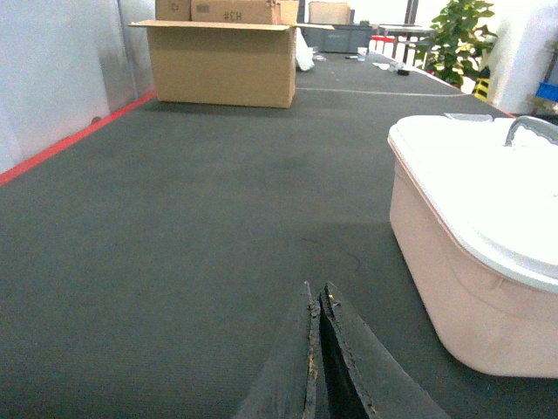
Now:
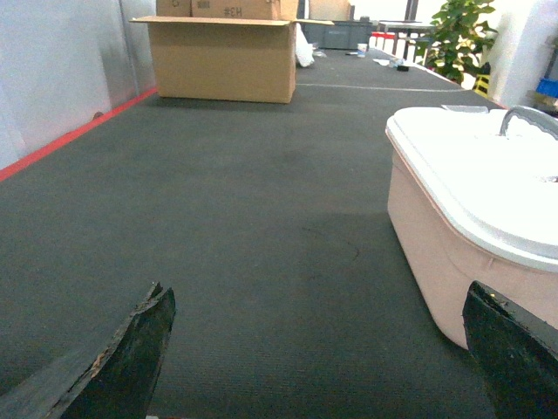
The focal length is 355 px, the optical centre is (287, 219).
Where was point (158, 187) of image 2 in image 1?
[155, 194]
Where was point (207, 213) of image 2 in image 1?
[206, 222]
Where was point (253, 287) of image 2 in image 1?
[252, 301]
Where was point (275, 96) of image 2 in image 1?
[274, 101]
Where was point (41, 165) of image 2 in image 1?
[37, 171]
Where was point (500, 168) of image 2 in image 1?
[507, 182]
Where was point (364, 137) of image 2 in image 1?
[364, 143]
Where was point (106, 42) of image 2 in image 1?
[105, 46]
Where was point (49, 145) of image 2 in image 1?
[45, 150]
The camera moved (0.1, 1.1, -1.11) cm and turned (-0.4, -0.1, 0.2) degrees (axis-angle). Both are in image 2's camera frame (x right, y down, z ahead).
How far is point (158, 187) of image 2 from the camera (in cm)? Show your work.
Match in image 1: (155, 194)
Lens distortion: small
Corrected for the turn = (155, 194) rotated by (0.4, 0.1, -0.2) degrees = (156, 192)
Disparity in y = 192 − 187 = 5 px, too small to triangulate
Depth ≈ 63.6 cm
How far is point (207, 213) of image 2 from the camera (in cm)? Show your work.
Match in image 1: (206, 222)
Lens distortion: small
Corrected for the turn = (206, 222) rotated by (0.4, 0.1, -0.2) degrees = (207, 220)
Disparity in y = 220 − 213 = 7 px, too small to triangulate
Depth ≈ 55.8 cm
